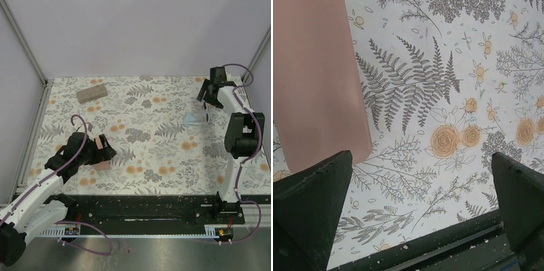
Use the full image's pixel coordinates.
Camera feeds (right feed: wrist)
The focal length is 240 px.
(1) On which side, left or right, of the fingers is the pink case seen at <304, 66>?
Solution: My answer: left.
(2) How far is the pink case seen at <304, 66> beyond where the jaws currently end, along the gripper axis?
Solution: Approximately 6.6cm.
